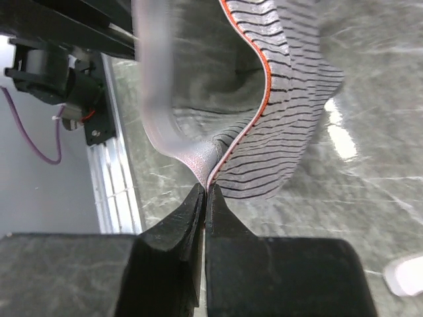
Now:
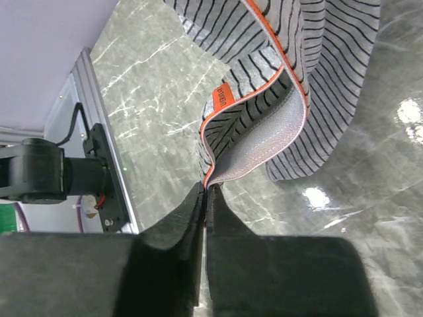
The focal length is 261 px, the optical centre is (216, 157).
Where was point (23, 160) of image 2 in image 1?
[43, 55]
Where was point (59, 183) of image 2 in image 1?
[63, 86]
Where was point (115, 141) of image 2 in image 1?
[113, 67]
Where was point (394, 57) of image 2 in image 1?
[340, 51]
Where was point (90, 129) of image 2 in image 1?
[88, 50]
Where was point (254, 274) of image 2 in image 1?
on the gripper
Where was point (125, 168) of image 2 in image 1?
[119, 92]
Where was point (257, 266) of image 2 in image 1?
on the gripper
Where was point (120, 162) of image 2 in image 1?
[115, 85]
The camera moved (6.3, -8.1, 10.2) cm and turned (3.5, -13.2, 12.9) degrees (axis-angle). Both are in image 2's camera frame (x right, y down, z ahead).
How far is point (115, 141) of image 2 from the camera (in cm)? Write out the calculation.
Same point in image 1: (113, 67)
Lens distortion: small
With the camera's turn undone = (113, 67) rotated by (-3.5, 13.2, -12.9) degrees = (164, 106)
Shift in x = 164 - 115 = 49 px
Pixels from centre = 164 - 216 = -52 px
Depth = (focal length · move right - pixels from centre · move ahead) / shift = (261 · 6.3 - (-52) · 10.2) / 49 = (1644.3 - (-530.4)) / 49 = 2174.7 / 49 = 44.4 cm
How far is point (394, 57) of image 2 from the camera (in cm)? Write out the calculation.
Same point in image 1: (340, 51)
Lens distortion: small
With the camera's turn undone = (340, 51) rotated by (-3.5, 13.2, -12.9) degrees = (389, 21)
Shift in y = 21 - 57 = -36 px
Pixels from centre = 21 - 157 = -136 px
Depth = (focal length · move down - pixels from centre · move ahead) / shift = (261 · (-8.1) - (-136) · 10.2) / (-36) = (-2114.1 - (-1387.2)) / (-36) = -726.9 / (-36) = 20.2 cm
